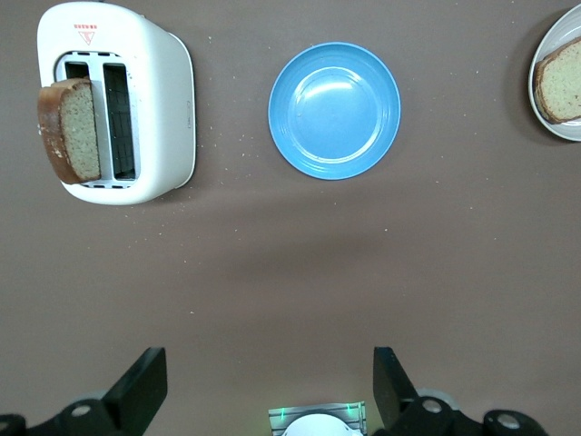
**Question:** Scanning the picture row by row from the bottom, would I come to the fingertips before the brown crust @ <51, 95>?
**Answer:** Yes.

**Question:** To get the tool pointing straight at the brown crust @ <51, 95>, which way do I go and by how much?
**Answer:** Needs 22.2 cm left and 16.7 cm up to point at the brown crust @ <51, 95>.

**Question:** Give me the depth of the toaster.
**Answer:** 38.0 cm from the camera.

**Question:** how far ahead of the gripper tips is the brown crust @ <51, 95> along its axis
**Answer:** 18.4 cm from the fingertips.

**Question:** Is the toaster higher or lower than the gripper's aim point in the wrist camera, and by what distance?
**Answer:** Offset is 21.5 cm up.

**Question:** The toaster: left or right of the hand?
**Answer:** I'm going with left.

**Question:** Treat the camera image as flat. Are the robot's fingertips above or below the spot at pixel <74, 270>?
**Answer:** In the camera image, the robot's fingertips are below the spot at pixel <74, 270>.

